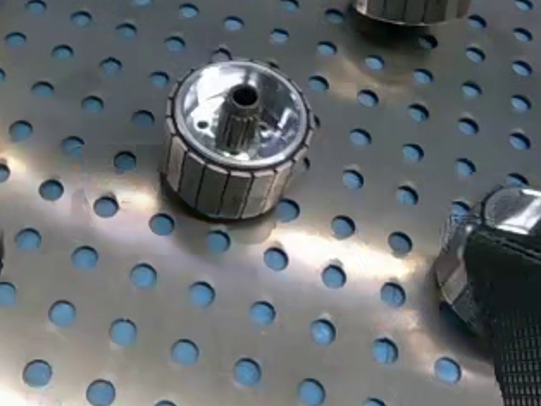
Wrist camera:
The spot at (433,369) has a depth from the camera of 17.8 centimeters.
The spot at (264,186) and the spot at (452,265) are 5.0 centimeters apart.
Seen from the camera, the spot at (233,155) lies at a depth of 16.6 centimeters.
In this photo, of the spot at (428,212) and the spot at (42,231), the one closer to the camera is the spot at (42,231).
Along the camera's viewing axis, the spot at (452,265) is 17.8 centimeters out.
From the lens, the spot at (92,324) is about 16.4 centimeters away.
